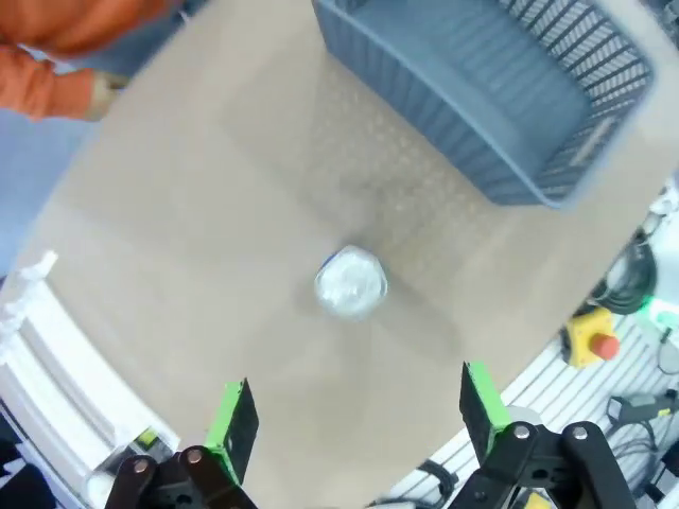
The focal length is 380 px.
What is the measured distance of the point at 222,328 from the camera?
16.58 inches

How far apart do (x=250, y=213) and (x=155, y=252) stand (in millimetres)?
128

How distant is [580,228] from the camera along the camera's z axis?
0.40 metres

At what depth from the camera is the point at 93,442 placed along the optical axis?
0.43 m

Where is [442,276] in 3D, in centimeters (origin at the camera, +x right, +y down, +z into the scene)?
(10.5, 0.1, 41.2)

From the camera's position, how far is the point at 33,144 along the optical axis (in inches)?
54.59

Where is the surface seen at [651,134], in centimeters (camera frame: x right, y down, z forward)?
(42.5, -19.6, 38.8)

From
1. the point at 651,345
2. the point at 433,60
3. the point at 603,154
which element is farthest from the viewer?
the point at 651,345

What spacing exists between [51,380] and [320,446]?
405mm

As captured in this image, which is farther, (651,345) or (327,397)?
(651,345)

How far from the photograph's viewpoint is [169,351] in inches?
16.73

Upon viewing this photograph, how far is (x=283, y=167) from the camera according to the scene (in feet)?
1.32

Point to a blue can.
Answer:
[350,282]

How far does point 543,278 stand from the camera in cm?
41.0

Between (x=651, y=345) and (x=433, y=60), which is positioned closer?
(x=433, y=60)

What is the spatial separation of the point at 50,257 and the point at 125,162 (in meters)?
0.18

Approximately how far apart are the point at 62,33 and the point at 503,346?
2.210 ft

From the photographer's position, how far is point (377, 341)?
1.376 feet
